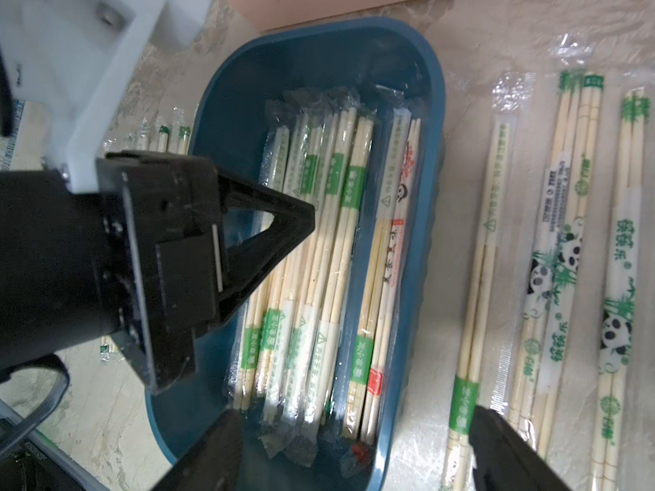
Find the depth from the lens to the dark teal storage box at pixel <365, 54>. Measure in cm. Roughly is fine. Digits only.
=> 19
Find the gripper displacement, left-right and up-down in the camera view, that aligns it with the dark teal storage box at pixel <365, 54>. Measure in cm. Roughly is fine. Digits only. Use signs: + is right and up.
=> [+0, +10]
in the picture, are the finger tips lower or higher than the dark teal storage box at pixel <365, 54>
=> lower
